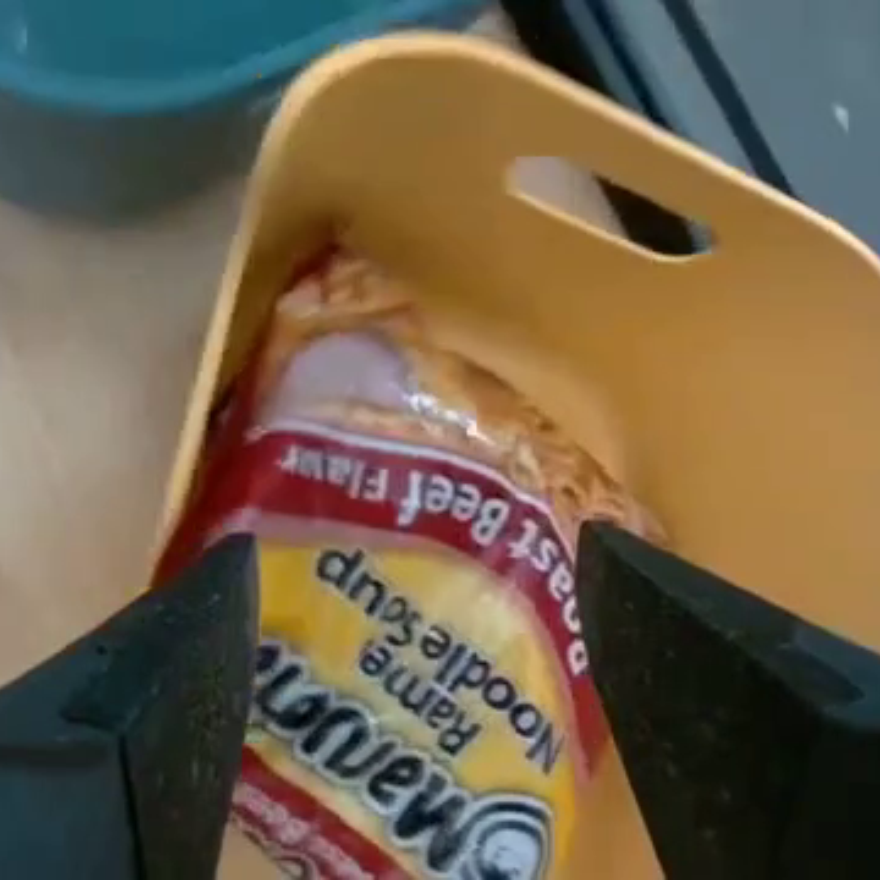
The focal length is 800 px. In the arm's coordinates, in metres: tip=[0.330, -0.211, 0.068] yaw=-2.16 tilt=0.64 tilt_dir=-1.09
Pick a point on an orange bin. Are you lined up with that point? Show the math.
Orange bin: at (781, 272)
Where the gripper would land if lowered straight down: (268, 584)
Offset right in the image: about 0.096 m
Offset up in the image: about 0.067 m
Image right, in the arm's axes = (cos(yaw), sin(yaw)) = (cos(-2.16), sin(-2.16)) = (-0.556, -0.831)
Image up, in the arm's axes = (-sin(yaw), cos(yaw)) = (0.831, -0.556)
Move = offset right * image right + offset up * image up = 0.096 * (-0.556, -0.831) + 0.067 * (0.831, -0.556) = (0.002, -0.117) m
Target = tip + move = (0.330, -0.211) + (0.002, -0.117) = (0.332, -0.328) m
Length of the move = sqrt(0.002^2 + (-0.117)^2) = 0.117 m
Lined up (within 0.02 m)? 0.117 >= 0.02, so no
